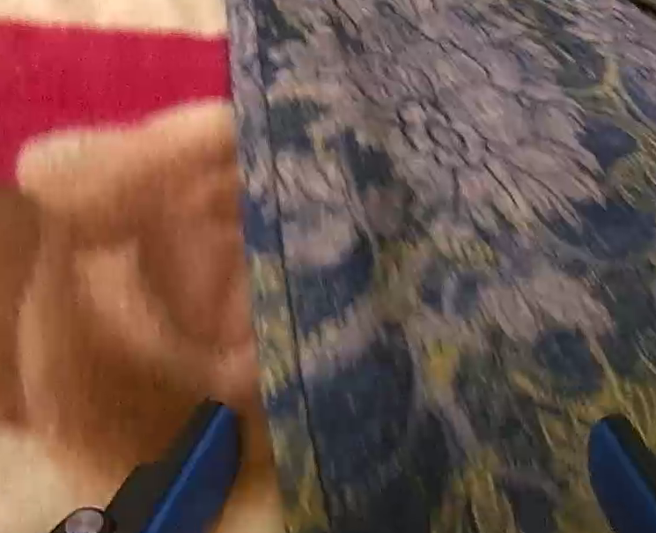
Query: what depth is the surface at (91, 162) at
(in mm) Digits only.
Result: 121
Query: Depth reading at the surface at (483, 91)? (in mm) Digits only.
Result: 193
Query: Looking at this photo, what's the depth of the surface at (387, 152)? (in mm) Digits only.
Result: 156
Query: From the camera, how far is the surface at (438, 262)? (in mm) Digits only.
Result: 149
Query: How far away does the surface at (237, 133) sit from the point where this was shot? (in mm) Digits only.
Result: 138
